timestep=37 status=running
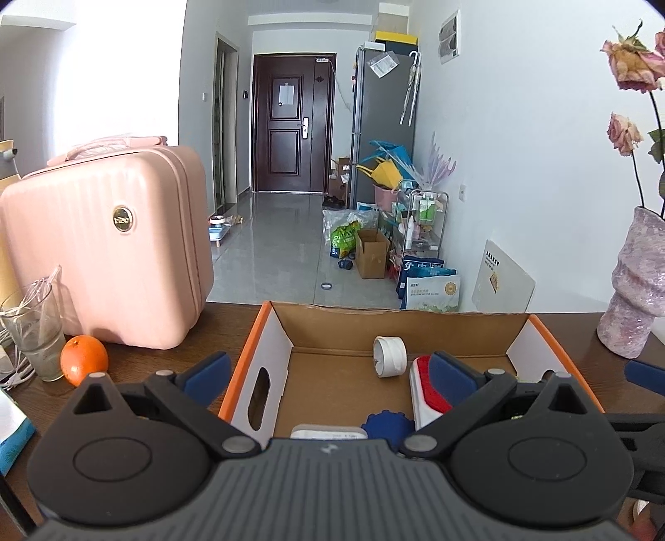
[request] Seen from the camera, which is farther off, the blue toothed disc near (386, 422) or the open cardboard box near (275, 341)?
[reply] The open cardboard box.
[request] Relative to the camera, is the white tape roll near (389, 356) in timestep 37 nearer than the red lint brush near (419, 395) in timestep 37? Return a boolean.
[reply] False
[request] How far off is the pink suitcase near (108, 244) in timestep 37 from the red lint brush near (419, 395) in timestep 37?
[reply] 0.33 m.
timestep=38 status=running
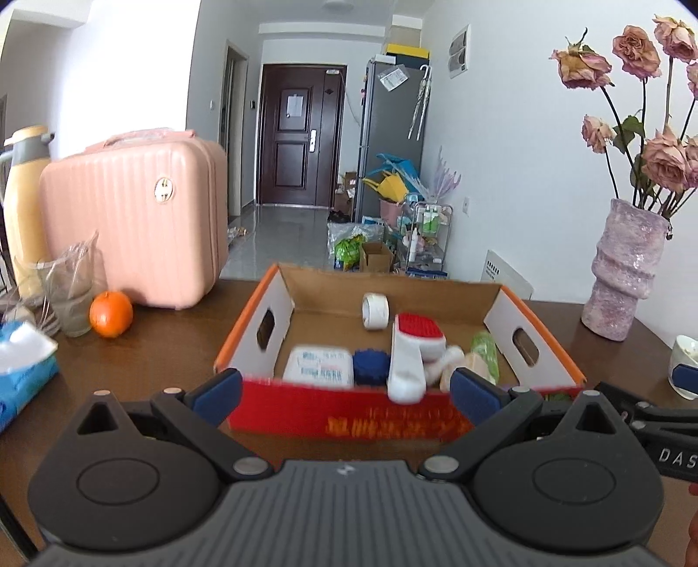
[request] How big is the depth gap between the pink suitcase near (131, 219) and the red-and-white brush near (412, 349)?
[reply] 0.06 m.
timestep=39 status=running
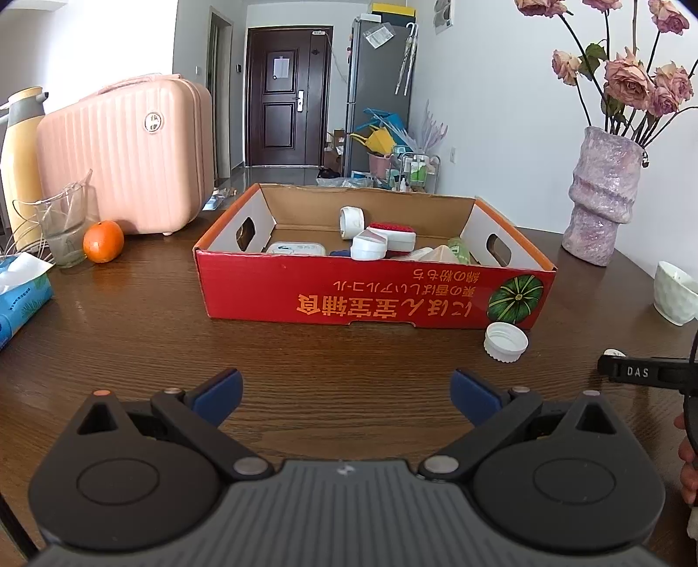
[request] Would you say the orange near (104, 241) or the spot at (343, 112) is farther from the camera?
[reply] The spot at (343, 112).
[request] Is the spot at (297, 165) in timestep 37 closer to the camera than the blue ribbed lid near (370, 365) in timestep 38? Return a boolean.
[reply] False
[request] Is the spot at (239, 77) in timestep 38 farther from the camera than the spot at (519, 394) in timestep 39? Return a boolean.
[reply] True
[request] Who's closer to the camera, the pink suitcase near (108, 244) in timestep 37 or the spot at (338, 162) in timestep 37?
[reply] The pink suitcase near (108, 244) in timestep 37.
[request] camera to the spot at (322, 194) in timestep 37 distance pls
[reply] 4.33 m.
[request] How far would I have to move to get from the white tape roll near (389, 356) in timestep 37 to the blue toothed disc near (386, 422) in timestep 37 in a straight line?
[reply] 0.07 m.
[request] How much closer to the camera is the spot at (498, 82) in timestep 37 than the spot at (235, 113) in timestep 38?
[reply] 2.28 m.
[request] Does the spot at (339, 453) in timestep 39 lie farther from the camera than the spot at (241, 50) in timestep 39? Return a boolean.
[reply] False
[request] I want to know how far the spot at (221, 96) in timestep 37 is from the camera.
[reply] 3.02 m.
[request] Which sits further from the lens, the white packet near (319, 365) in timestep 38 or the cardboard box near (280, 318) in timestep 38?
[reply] The cardboard box.
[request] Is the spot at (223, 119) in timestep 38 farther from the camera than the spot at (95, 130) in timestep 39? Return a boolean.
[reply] True
